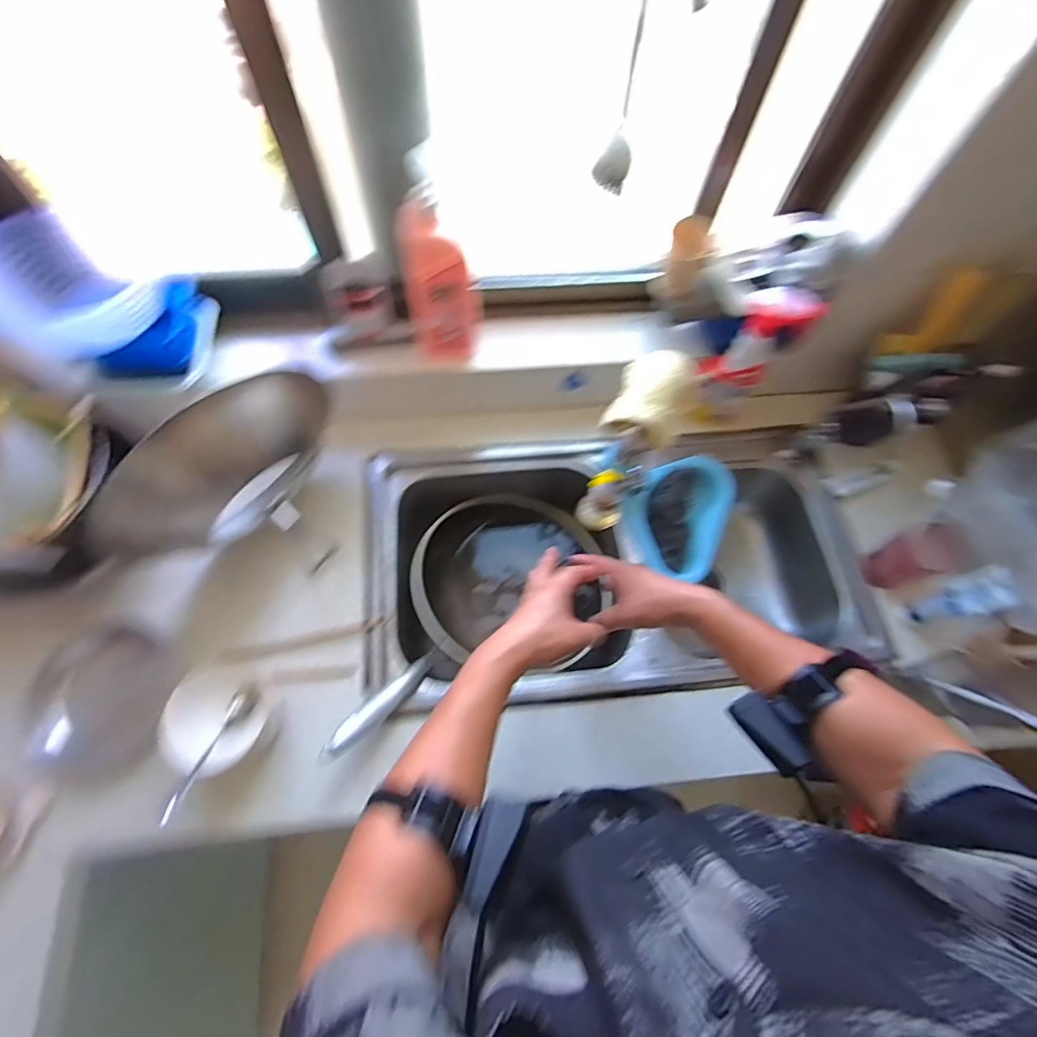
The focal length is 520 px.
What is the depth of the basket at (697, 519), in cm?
88.0
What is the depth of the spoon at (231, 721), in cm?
60.9
